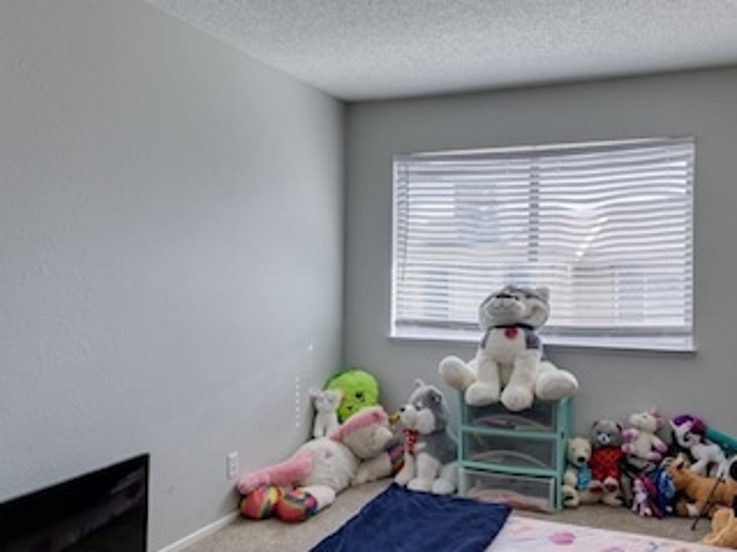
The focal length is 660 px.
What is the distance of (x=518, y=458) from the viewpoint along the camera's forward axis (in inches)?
143

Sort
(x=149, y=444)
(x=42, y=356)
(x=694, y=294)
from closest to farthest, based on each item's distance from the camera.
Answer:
(x=42, y=356)
(x=149, y=444)
(x=694, y=294)

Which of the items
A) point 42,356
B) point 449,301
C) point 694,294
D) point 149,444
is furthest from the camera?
point 449,301

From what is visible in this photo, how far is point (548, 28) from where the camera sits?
9.91ft

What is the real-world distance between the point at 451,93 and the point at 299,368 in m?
1.97

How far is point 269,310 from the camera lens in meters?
3.76

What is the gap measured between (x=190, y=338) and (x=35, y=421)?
33.0 inches

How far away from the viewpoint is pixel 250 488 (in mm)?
3499

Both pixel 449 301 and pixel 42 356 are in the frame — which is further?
pixel 449 301

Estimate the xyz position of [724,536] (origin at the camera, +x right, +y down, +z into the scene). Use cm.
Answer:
(147, 107, 261)

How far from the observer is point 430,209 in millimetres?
4356

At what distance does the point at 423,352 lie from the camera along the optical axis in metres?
4.30

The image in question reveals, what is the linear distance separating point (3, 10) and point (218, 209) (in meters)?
1.25

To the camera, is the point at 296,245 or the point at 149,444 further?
the point at 296,245

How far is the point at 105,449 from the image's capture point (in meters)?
2.75

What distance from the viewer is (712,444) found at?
3419mm

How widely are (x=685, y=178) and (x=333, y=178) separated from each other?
2.16 meters

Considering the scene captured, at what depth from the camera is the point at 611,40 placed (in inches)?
124

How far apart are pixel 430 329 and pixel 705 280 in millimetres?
1705

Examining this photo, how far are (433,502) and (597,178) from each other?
216 centimetres

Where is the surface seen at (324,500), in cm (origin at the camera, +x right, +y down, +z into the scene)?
(-22, 120, 360)

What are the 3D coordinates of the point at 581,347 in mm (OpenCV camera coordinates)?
(1281, 427, 3857)
